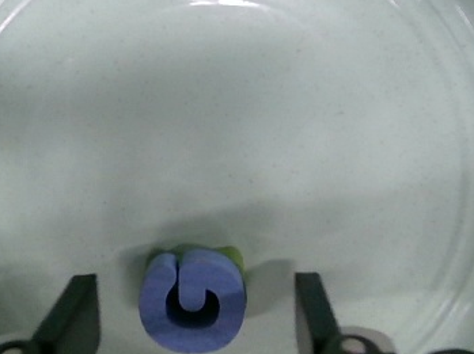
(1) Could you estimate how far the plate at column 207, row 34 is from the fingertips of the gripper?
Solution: 3.2 in from the fingertips.
